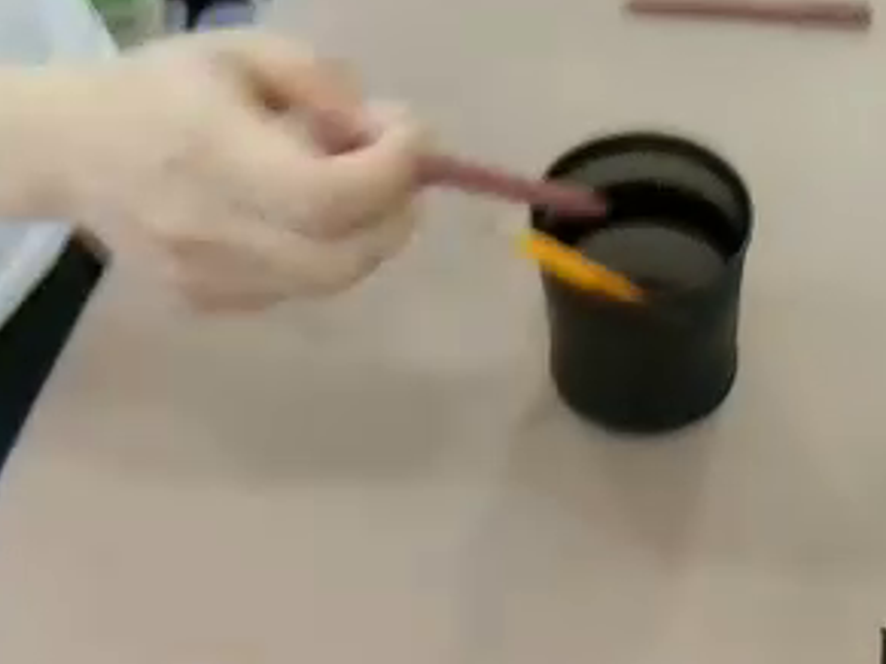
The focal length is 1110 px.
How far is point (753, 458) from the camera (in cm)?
45.4
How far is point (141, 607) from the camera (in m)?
0.44
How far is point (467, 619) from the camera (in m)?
0.43
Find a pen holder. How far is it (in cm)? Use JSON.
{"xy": [640, 367], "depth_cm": 41.8}
